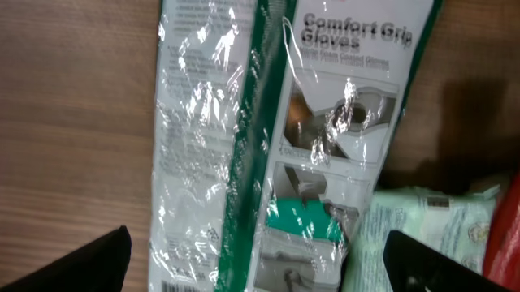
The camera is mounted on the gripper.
### What left-right shift would put the TCP in line with the pale green packet?
a: 100 millimetres to the right b: 100 millimetres to the left
a

### How far does the pale green packet lie from the point of view of this shot?
a: 139 millimetres b: 36 millimetres c: 71 millimetres
a

